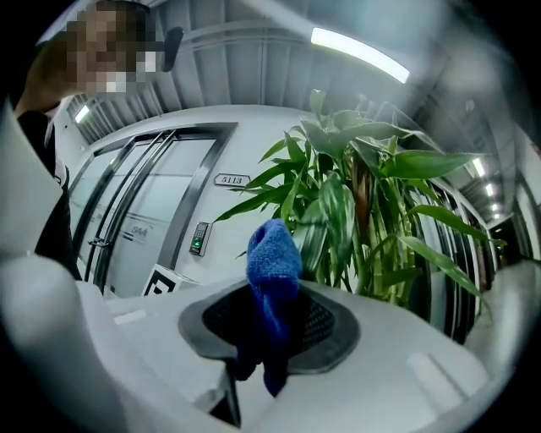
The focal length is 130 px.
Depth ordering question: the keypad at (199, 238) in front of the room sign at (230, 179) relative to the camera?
Yep.
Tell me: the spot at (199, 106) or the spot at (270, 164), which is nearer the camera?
The spot at (270, 164).
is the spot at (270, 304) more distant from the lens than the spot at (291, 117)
Nope.
